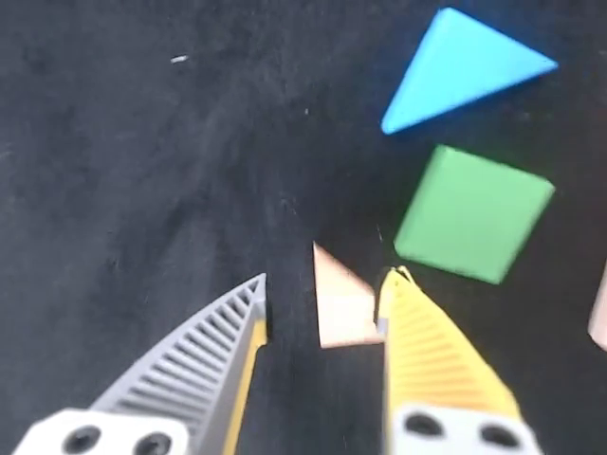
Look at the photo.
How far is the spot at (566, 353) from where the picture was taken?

16.2 cm

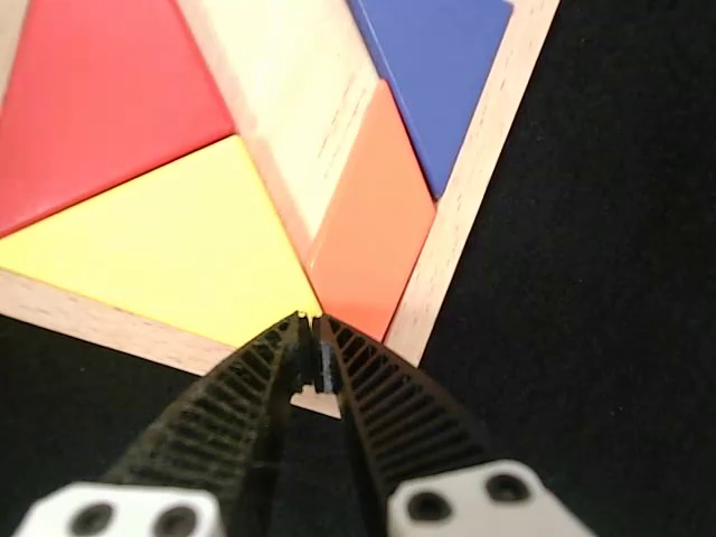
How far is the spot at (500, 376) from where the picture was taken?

14.4 cm

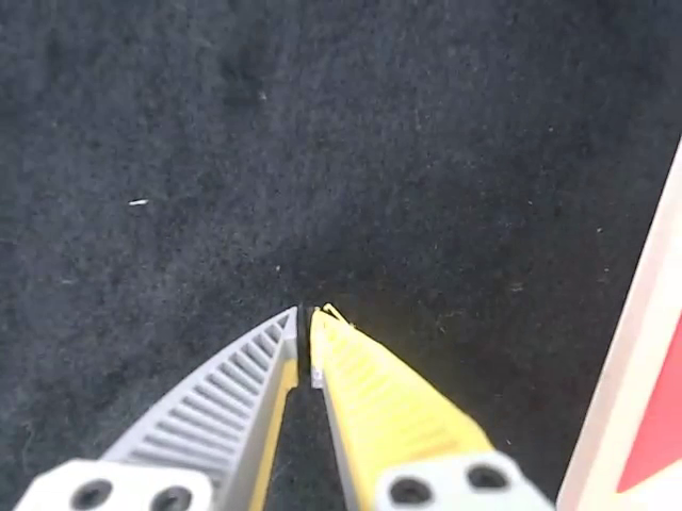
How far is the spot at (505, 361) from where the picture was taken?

13.9 cm

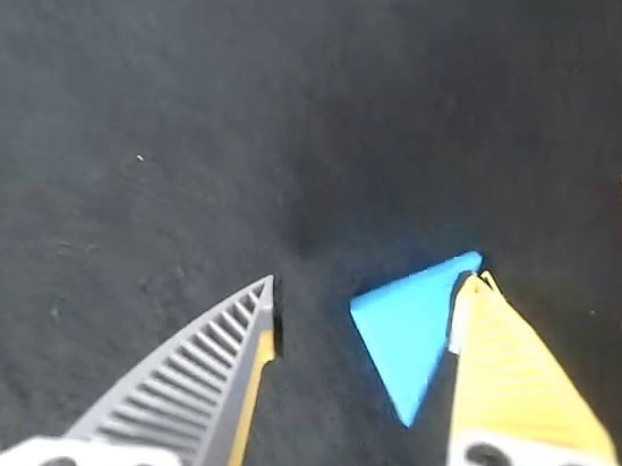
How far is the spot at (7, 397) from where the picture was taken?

15.3 cm

